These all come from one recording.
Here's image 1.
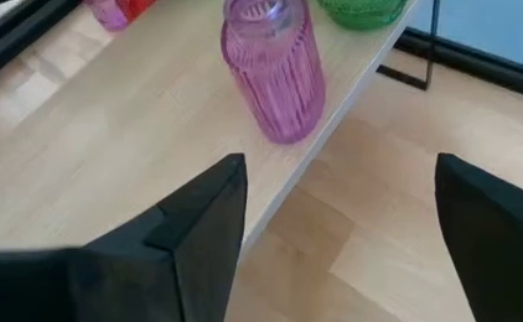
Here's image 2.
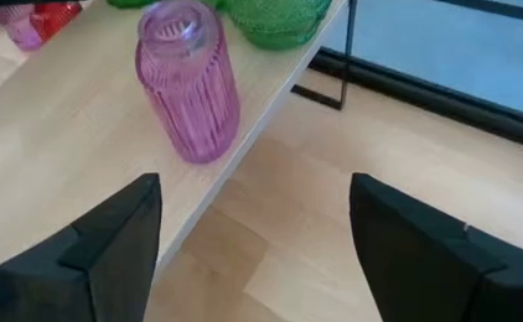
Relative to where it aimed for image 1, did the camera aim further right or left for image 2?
right
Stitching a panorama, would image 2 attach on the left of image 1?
no
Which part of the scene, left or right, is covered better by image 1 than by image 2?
left
